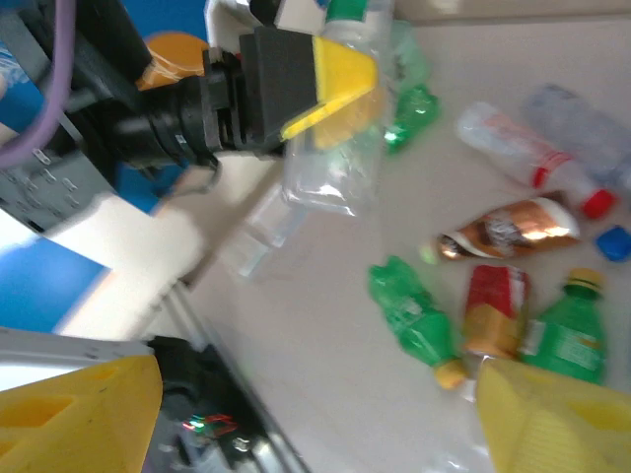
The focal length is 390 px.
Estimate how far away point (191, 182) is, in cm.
74.4
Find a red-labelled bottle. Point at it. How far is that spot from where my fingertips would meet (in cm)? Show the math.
Where the fingertips would meet: at (319, 374), depth ≈ 9.4 cm
Red-labelled bottle: at (521, 150), depth ≈ 43.9 cm
Ahead = object depth - fingertip depth = 43.9 - 9.4 = 34.5 cm
Right of the fingertips ≈ 23.5 cm
Down from the fingertips ≈ -13.2 cm
Distance = √(ahead² + right² + down²) = √(34.5² + 23.5² + (-13.2)²) = 43.8 cm
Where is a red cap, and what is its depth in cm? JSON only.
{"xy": [597, 204], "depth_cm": 38.7}
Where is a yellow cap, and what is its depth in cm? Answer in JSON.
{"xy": [585, 279], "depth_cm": 34.6}
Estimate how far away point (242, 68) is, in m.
0.219
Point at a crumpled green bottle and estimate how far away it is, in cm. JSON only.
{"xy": [415, 319], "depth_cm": 40.1}
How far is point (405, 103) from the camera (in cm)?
59.2
